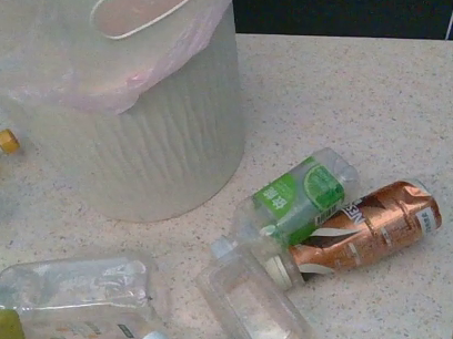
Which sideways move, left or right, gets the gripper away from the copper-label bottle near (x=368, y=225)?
Left.
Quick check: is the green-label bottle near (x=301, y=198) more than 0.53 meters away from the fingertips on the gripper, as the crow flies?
Nope.
